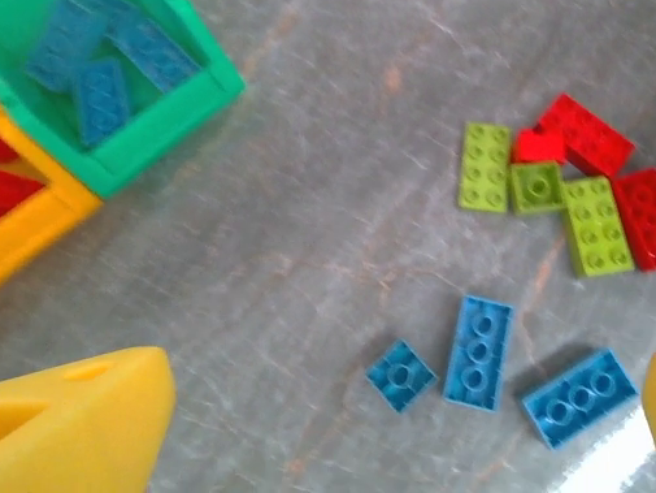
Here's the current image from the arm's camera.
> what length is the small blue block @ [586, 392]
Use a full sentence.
The longest side of the small blue block @ [586, 392] is approximately 6.3 centimeters.
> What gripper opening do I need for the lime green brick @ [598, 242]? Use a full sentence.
The width of the lime green brick @ [598, 242] is 3.5 centimeters.
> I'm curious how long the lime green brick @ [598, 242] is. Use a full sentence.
A ruler laid along the lime green brick @ [598, 242] would read about 6.4 centimeters.
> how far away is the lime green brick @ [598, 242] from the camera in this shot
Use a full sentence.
In this image, the depth of the lime green brick @ [598, 242] is roughly 33.5 centimeters.
